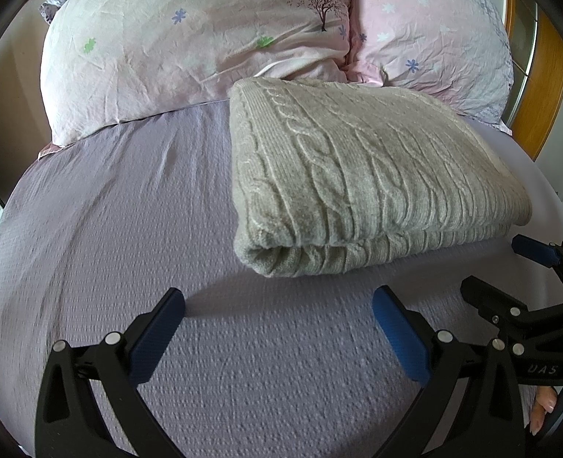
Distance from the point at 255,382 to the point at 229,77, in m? The segment joining the point at 229,77 and the point at 255,382 has a length of 0.301 m.
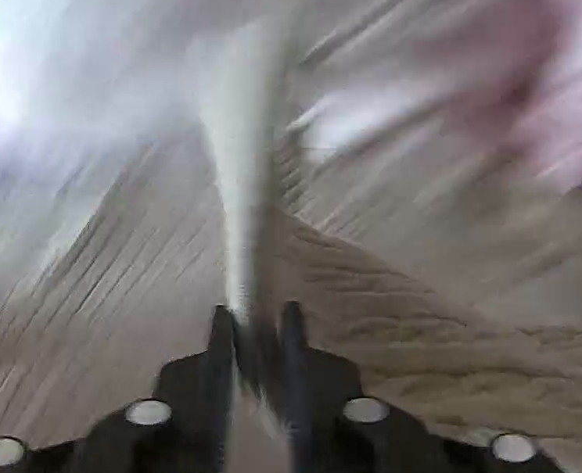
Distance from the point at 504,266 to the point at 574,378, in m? The segment joining the point at 574,378 and the point at 504,266 has a length of 0.057 m.
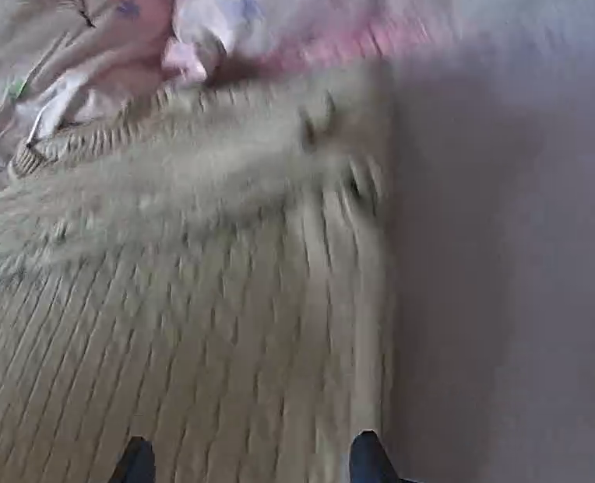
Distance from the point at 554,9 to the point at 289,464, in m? The segment joining the point at 289,464 and the point at 554,9 has a length of 0.379 m.
